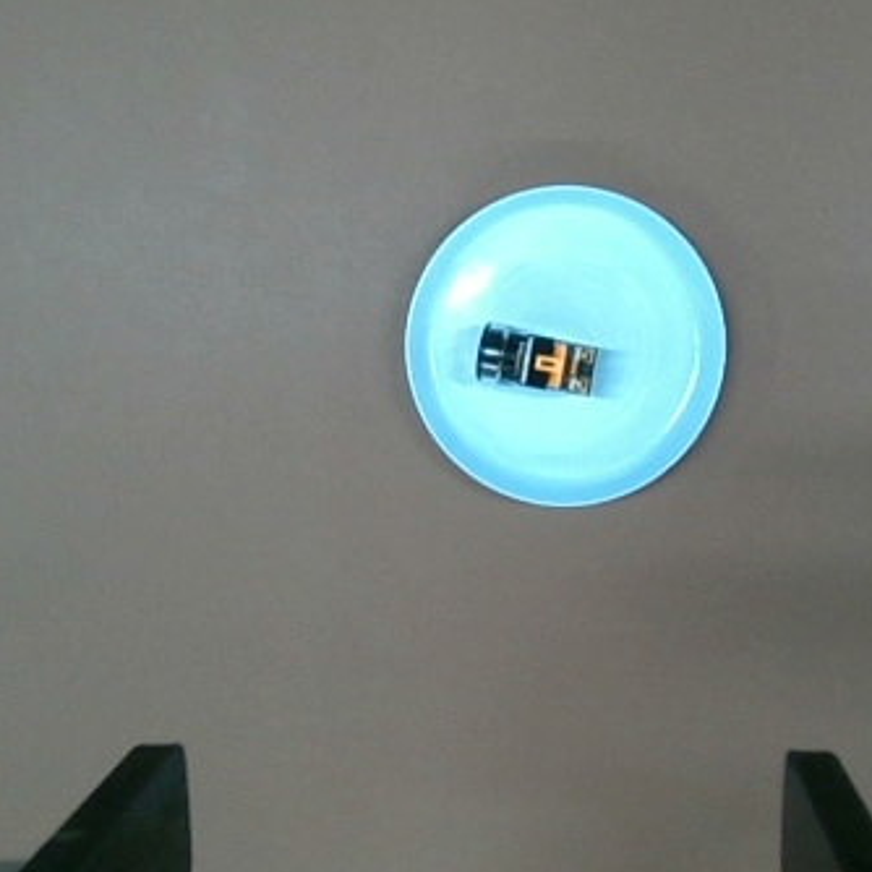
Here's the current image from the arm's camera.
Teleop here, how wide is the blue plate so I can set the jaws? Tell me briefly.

roughly 18.9 cm

